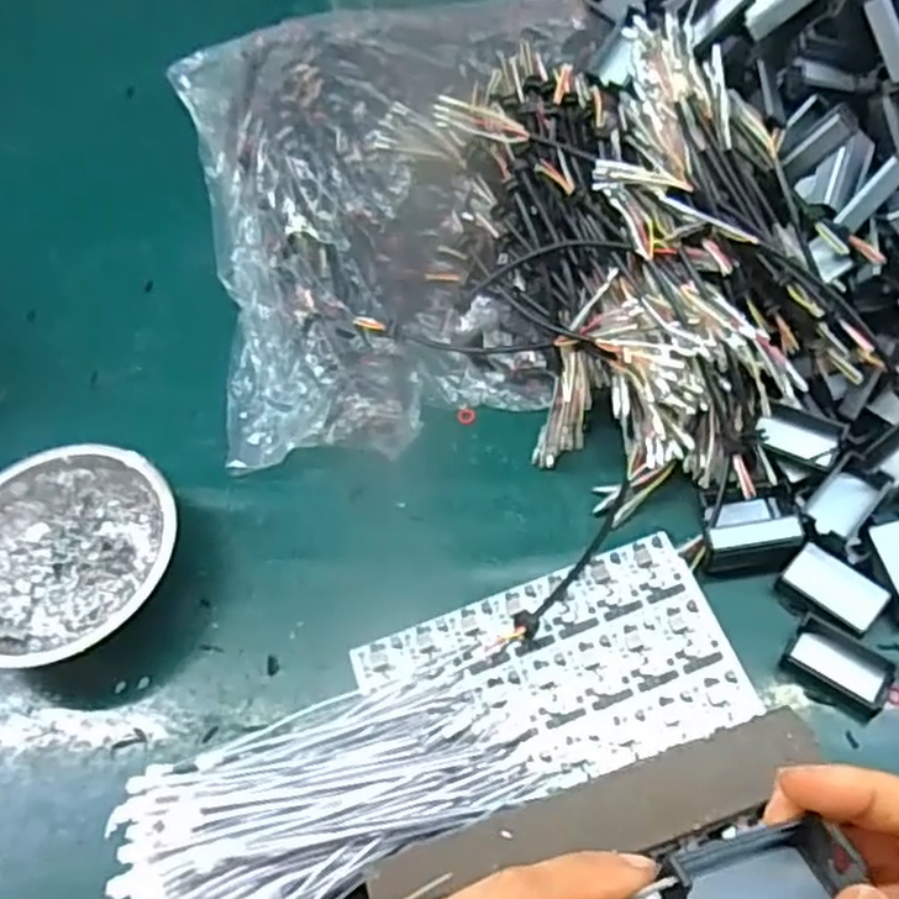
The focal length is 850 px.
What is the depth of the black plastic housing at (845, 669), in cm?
44.1
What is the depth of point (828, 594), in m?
0.45
